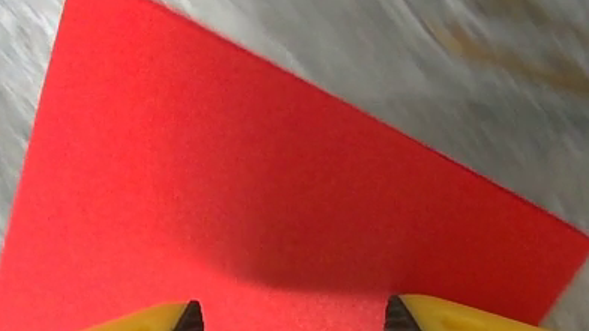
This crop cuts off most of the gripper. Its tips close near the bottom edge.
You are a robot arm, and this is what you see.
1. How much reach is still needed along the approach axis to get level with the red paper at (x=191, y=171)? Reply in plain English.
The gripper's remaining advance to be level with the red paper at (x=191, y=171) is 1.9 centimetres.
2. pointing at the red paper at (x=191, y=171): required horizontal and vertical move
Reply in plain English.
The in-plane displacement between the gripper axis and the red paper at (x=191, y=171) amounts to 1.8 centimetres to the left and 1.7 centimetres up.
